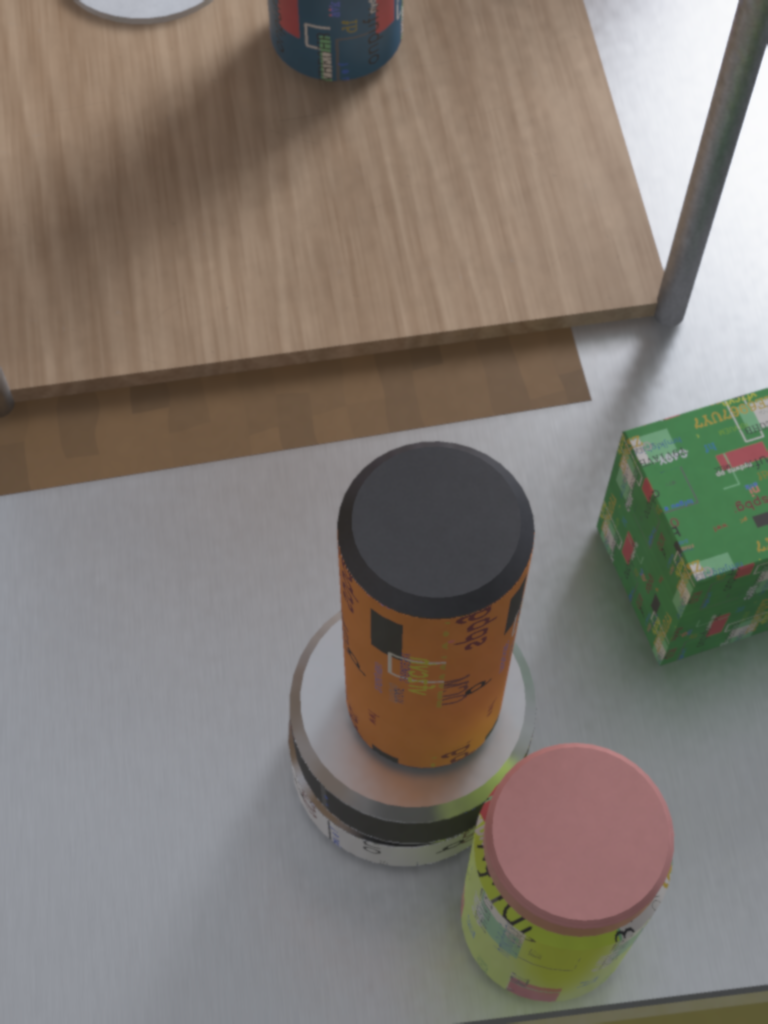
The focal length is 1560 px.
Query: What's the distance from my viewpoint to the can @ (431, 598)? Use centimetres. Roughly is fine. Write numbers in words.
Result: Forty centimetres
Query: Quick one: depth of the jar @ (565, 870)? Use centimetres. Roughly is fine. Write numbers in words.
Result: Forty-six centimetres
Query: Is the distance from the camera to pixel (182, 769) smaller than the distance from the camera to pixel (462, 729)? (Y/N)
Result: N
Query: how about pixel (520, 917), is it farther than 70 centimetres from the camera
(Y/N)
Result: N
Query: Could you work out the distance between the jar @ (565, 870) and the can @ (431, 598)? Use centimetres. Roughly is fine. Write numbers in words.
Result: Eleven centimetres
